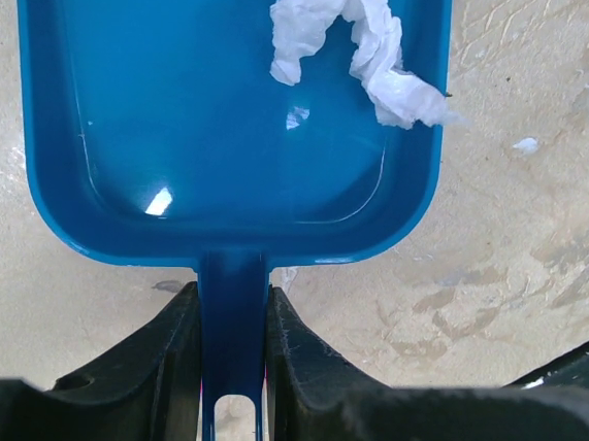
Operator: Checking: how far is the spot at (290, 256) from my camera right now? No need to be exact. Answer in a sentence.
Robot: Along the camera's viewing axis, the spot at (290, 256) is 13 cm out.
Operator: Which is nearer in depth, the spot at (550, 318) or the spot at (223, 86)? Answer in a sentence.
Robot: In the comparison between the spot at (550, 318) and the spot at (223, 86), the closer to the camera is the spot at (223, 86).
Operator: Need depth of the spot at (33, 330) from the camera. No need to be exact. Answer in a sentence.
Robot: The spot at (33, 330) lies at roughly 18 cm from the camera.
